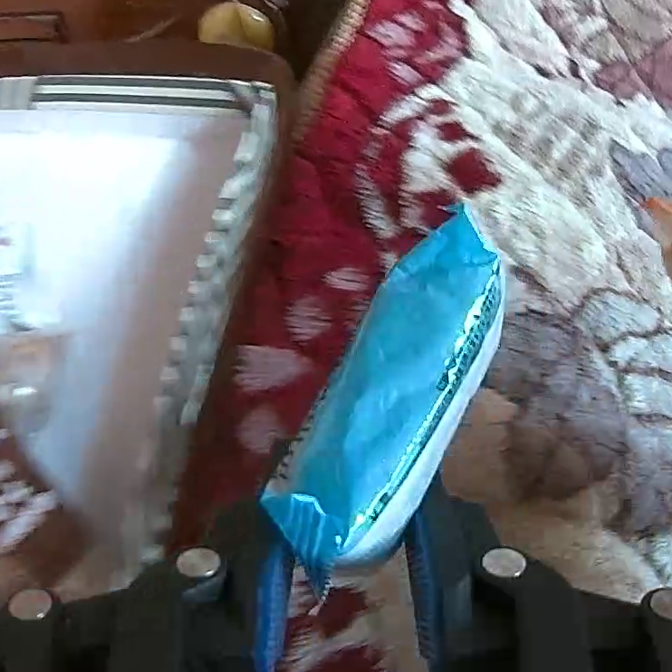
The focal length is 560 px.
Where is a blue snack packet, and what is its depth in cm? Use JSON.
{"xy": [348, 484], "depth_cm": 8.5}
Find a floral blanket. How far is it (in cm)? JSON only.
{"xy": [554, 46], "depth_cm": 36.9}
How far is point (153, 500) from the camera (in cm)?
14.3
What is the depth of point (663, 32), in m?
0.349
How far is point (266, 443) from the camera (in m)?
0.200
